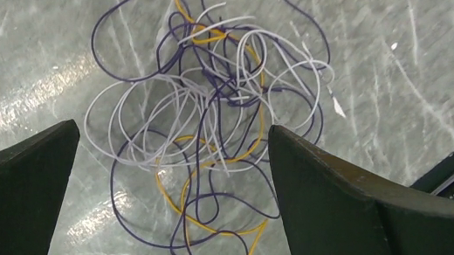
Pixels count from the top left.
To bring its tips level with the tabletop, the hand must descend 6.0 inches.
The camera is 11.8 inches above the tabletop.
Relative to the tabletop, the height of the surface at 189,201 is 0.0 inches.
